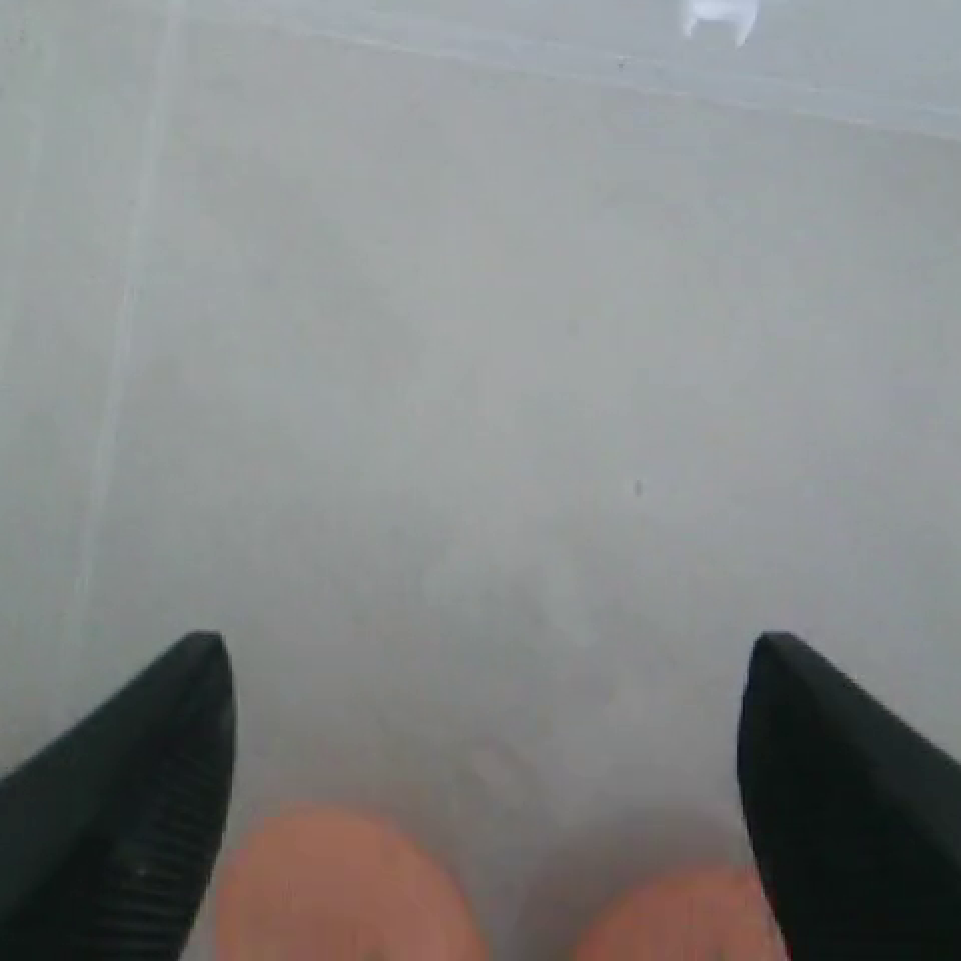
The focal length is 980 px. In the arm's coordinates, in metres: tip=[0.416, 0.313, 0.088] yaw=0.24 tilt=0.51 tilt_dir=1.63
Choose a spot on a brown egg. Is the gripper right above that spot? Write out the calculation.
Brown egg: pixel (329, 885)
Going straight down, the gripper lands at: (446, 648)
Offset right in the image ≈ -0.021 m
Offset up in the image ≈ -0.037 m
Image right, in the arm's axes = (cos(yaw), sin(yaw)) = (cos(0.24), sin(0.24)) = (0.971, 0.238)
Image up, in the arm's axes = (-sin(yaw), cos(yaw)) = (-0.238, 0.971)
Move = offset right * image right + offset up * image up = -0.021 * (0.971, 0.238) + (-0.037) * (-0.238, 0.971) = (-0.012, -0.041) m
Target = tip + move = (0.416, 0.313) + (-0.012, -0.041) = (0.404, 0.272) m
Length of the move = sqrt((-0.012)^2 + (-0.041)^2) = 0.043 m
Lined up (within 0.02 m)? 0.043 >= 0.02, so no
